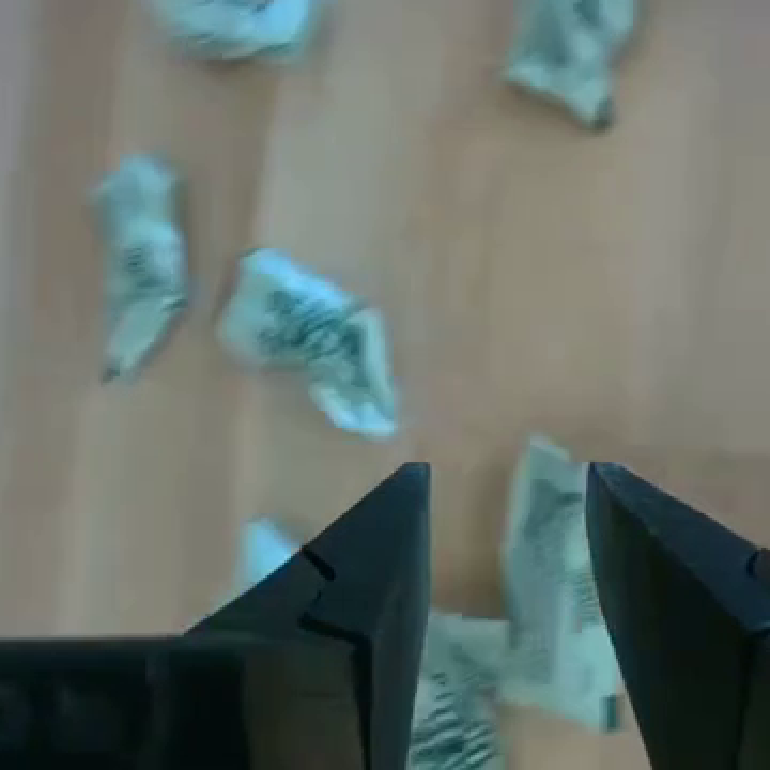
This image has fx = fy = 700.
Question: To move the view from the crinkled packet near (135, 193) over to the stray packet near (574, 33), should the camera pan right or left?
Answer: right

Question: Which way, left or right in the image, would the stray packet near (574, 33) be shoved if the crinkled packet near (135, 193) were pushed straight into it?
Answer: right

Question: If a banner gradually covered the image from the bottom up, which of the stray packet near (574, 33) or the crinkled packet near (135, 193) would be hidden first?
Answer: the crinkled packet

